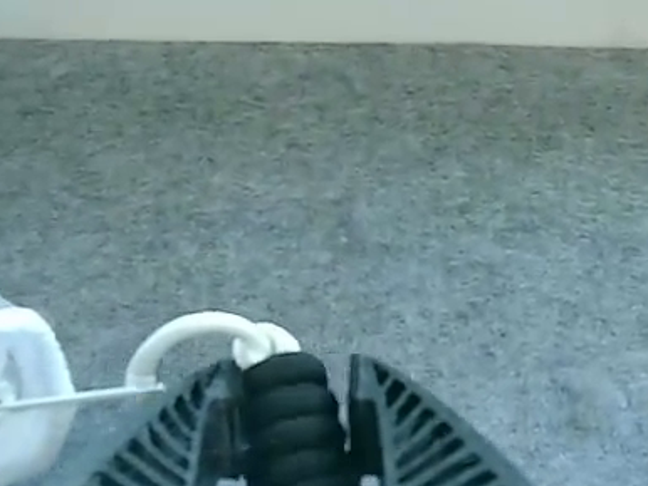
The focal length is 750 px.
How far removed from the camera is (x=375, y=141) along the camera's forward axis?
38.8cm

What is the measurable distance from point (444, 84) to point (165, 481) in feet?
1.19

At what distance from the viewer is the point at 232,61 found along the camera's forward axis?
1.431 ft

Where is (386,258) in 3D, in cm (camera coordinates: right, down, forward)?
(2.8, 0.7, 33.1)

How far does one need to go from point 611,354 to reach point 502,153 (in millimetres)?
127

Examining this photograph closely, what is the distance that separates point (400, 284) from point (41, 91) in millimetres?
226

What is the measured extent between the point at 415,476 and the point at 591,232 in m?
0.27

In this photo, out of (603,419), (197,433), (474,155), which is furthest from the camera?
(474,155)

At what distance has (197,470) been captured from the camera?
0.328 feet

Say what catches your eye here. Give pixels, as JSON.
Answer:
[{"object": "black knotted pull cord", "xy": [294, 460]}]

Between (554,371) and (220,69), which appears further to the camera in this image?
(220,69)

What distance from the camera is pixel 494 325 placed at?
307mm

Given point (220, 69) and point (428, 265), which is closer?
point (428, 265)

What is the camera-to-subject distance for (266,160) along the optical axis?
14.78 inches

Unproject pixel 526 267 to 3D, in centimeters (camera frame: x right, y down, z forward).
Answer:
(8.9, 1.1, 32.9)

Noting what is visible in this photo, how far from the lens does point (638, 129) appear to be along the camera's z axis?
404 mm

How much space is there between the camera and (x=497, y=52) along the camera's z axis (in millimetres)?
456

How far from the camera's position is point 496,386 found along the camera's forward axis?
0.29 m
